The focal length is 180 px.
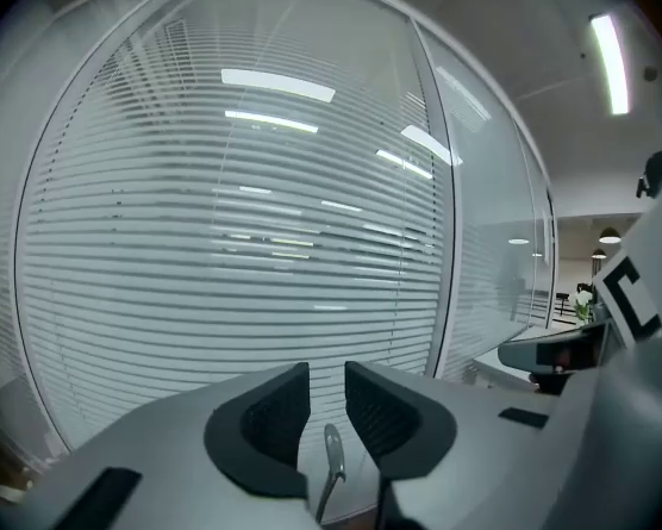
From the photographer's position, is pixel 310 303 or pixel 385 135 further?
pixel 385 135

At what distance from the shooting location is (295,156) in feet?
0.98

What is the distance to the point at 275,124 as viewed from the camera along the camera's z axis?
0.28 m

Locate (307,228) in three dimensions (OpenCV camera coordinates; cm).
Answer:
(-4.0, -6.4, 30.4)

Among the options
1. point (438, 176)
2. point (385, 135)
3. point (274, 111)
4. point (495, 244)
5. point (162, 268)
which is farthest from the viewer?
point (495, 244)

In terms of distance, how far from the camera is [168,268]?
226 millimetres

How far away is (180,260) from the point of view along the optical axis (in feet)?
0.76

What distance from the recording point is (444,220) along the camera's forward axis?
0.43 metres

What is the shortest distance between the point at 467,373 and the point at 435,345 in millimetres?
274

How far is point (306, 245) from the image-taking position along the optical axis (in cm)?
30.3

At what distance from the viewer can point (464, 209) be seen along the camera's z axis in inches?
17.79

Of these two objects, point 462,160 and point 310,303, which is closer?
point 310,303

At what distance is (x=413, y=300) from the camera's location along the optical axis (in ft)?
1.27

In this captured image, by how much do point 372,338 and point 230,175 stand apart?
0.40 meters

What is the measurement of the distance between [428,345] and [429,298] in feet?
0.42

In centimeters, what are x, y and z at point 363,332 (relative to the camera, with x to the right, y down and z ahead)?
(6.5, 13.4, 33.9)

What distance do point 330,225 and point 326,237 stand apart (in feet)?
0.07

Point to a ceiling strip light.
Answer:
[609,60]
